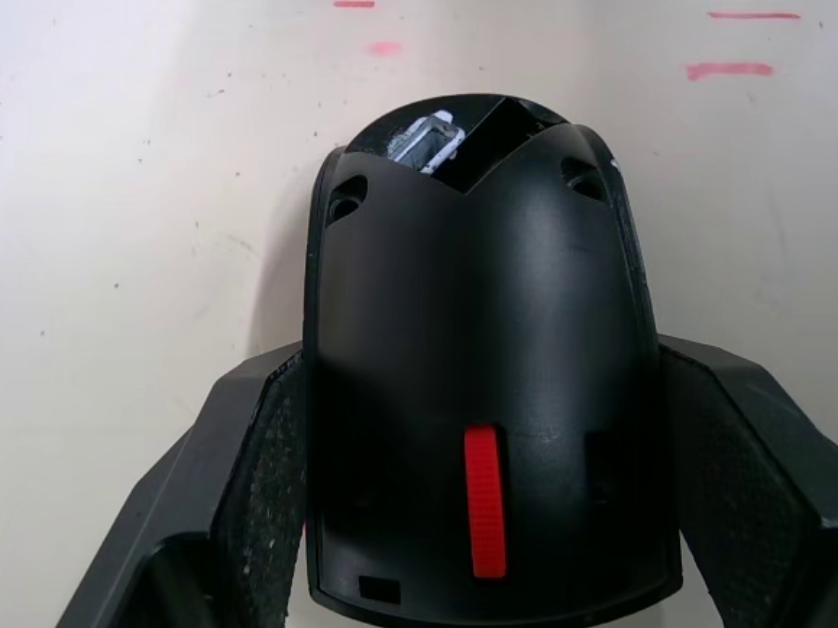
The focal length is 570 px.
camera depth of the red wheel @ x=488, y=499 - 0.074 metres
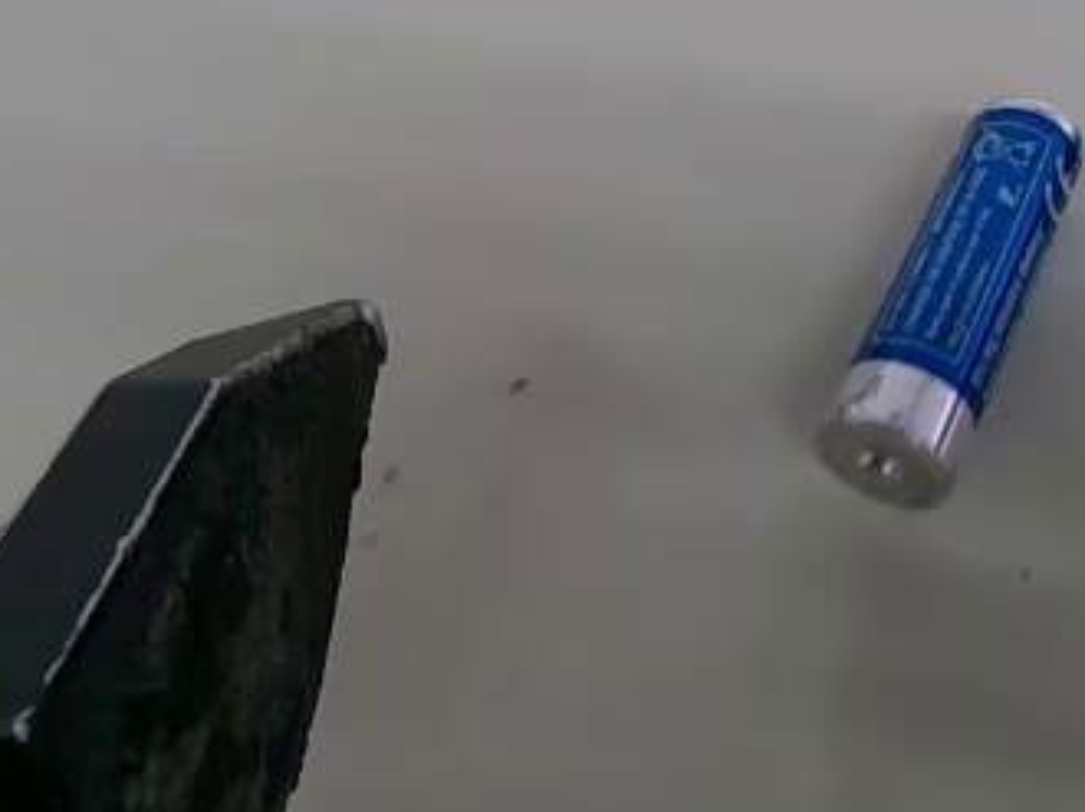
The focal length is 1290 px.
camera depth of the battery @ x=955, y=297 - 0.133 metres
